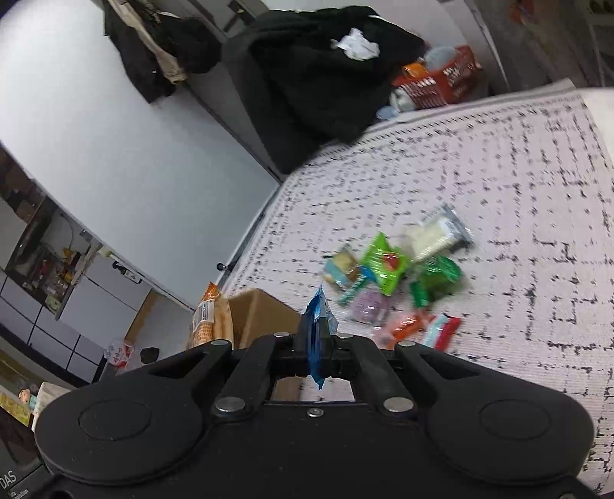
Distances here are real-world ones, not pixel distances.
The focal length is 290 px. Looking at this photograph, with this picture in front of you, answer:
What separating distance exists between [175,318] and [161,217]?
0.793m

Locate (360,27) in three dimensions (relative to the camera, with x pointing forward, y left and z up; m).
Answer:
(0.534, -0.110, 0.551)

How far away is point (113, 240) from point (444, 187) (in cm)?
132.6

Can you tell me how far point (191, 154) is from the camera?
4.372 ft

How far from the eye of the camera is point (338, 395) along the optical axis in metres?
0.267

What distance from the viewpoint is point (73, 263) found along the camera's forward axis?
6.231ft

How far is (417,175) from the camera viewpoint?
380 millimetres

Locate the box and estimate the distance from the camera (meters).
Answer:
(261, 311), 0.300 meters

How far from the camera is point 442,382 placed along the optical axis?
0.204 feet

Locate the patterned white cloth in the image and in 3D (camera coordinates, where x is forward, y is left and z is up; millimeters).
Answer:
[518,200], at (245, -216, 57)

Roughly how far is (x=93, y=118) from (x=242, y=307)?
4.391 ft

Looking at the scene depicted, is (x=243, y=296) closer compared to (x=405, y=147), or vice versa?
(x=243, y=296)

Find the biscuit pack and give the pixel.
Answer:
[211, 319]

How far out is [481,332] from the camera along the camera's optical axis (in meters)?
0.207

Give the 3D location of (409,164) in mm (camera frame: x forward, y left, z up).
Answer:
(406, -143, 135)

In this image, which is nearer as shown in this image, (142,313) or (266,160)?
(266,160)

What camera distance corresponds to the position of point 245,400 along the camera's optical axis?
5.7 cm

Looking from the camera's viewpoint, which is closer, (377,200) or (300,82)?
(377,200)

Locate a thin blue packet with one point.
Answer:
[319, 306]

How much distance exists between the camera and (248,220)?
158.5cm
